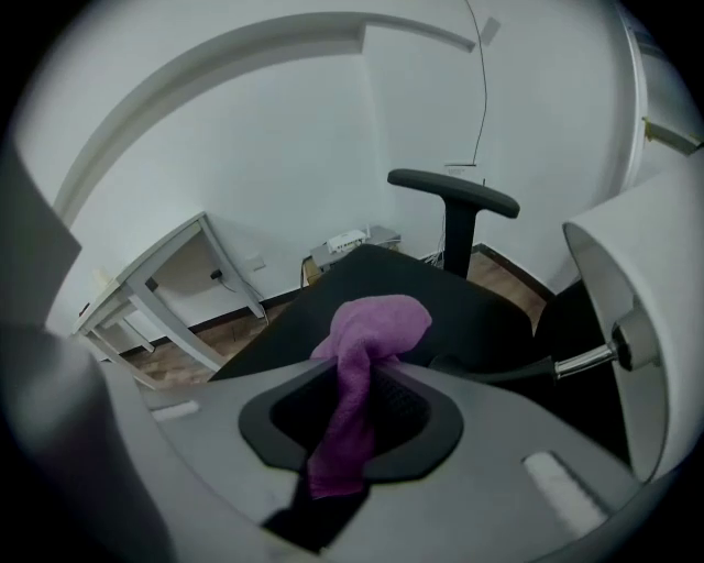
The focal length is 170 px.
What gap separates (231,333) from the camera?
940 mm

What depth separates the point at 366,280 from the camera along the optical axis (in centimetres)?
33.2

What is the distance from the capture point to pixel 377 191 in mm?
827

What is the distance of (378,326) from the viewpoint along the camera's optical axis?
0.10 meters

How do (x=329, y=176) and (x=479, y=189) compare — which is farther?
(x=329, y=176)

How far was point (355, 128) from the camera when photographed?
2.027ft

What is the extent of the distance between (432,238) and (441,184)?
84.5 centimetres

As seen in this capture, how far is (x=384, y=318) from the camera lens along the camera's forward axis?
10.3 centimetres

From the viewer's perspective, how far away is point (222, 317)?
987mm

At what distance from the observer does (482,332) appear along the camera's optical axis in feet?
0.70

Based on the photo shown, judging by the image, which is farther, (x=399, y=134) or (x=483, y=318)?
(x=399, y=134)

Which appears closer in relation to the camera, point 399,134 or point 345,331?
point 345,331

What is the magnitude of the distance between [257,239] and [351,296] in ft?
2.45

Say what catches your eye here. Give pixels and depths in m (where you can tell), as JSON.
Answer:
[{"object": "black mesh office chair seat", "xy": [485, 313]}, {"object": "crumpled purple cloth", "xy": [375, 324], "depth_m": 0.100}]

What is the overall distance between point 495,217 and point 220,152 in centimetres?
152.8

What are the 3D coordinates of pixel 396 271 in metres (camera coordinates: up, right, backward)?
(0.015, 0.085, -0.339)

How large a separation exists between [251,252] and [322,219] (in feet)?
1.44

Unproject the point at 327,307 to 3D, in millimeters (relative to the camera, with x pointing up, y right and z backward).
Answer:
(-54, -52, -299)
